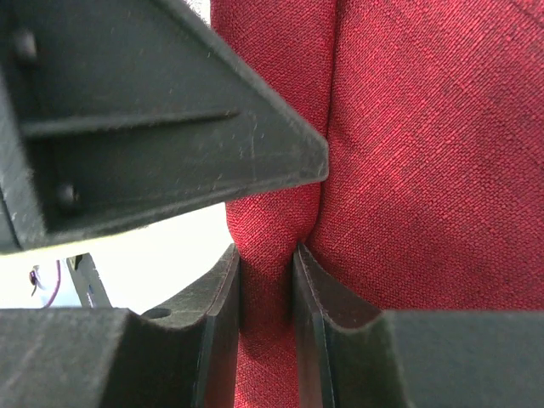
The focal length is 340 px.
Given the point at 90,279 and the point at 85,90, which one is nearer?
the point at 85,90

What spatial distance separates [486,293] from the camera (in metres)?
0.098

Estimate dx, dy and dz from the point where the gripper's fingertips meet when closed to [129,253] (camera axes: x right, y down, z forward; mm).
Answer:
(-134, 24, 166)

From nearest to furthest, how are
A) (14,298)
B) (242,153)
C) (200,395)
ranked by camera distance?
1. (200,395)
2. (242,153)
3. (14,298)

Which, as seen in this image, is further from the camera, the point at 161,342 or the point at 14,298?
the point at 14,298

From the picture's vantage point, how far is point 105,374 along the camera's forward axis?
0.105ft

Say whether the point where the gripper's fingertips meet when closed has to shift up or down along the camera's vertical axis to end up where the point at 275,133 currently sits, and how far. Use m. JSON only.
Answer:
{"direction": "up", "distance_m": 0.040}

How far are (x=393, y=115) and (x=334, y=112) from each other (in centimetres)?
2.3

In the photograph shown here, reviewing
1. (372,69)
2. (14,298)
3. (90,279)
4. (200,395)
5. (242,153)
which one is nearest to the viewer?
(200,395)

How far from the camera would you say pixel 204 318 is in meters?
0.067

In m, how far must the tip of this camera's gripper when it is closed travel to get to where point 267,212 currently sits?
0.032

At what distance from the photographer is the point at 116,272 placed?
35.2cm

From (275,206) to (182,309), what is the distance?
0.057 m

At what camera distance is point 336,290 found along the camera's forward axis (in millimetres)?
92

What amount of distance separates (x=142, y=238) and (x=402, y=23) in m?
0.255

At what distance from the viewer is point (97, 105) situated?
0.248ft

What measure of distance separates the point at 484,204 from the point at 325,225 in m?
0.055

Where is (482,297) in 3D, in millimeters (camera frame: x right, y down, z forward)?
(63, 27, 99)

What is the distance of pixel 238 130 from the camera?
0.090 metres

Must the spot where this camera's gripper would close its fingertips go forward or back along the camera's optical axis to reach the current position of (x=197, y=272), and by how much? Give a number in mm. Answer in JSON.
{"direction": "forward", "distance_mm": 78}

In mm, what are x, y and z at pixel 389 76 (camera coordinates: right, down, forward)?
(39, -44, 110)

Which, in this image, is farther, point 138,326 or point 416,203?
point 416,203

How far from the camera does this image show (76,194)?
79 mm

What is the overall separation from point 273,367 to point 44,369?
12.0 cm

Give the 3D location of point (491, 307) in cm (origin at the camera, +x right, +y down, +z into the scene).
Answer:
(6.5, 2.9, 9.8)

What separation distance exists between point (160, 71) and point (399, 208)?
8.4cm

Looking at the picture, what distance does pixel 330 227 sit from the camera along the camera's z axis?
130 mm
